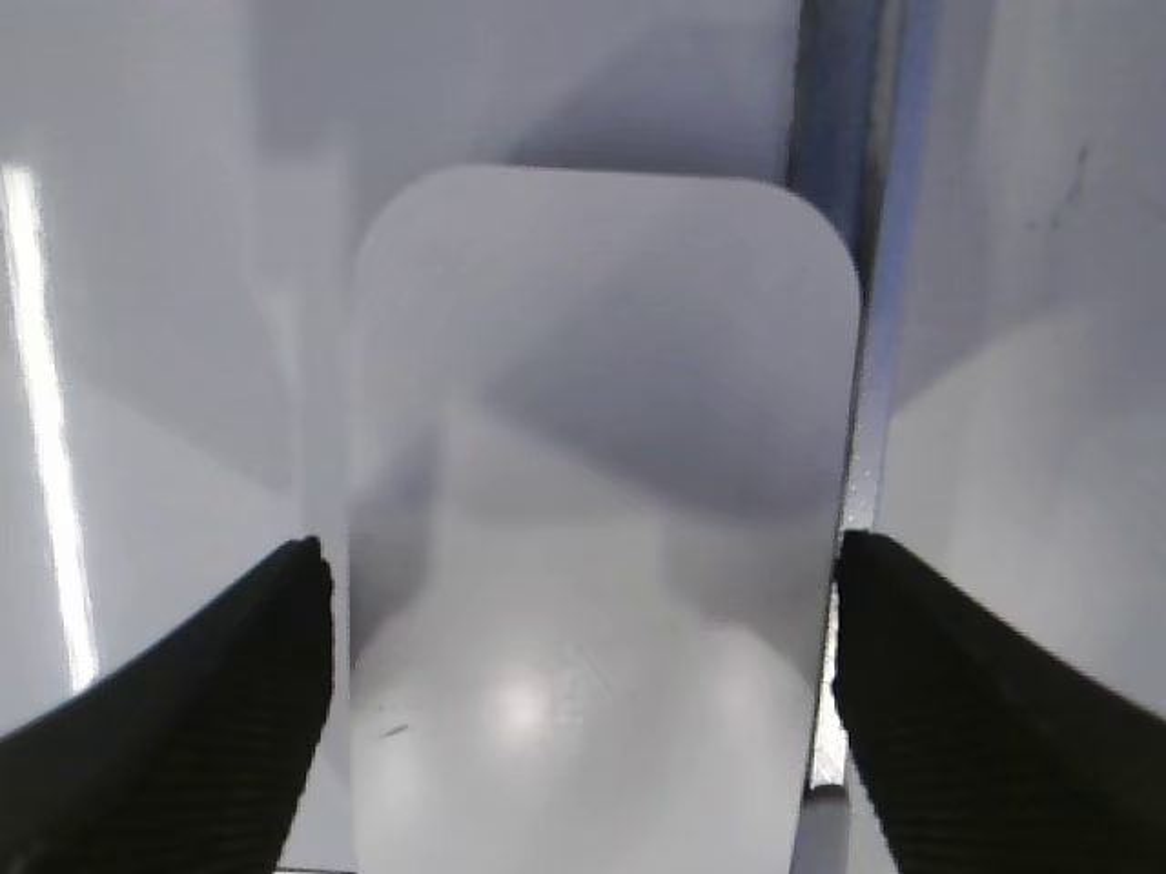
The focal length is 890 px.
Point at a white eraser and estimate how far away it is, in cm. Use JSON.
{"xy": [602, 545], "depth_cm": 11.2}
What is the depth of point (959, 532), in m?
0.15
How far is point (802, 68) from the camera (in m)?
0.13
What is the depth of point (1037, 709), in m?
0.08
